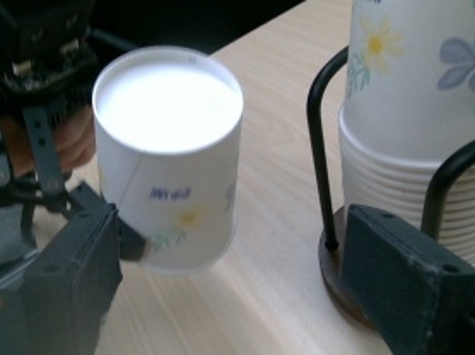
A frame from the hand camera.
### What's the white paper cup seen at <166, 94>'s width in inches? A rough figure will do. Answer in JSON.
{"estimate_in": 2}

### What does the white paper cup seen at <166, 94> measure lengthwise in inches? A rough figure will do. Answer in JSON.
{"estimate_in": 4}

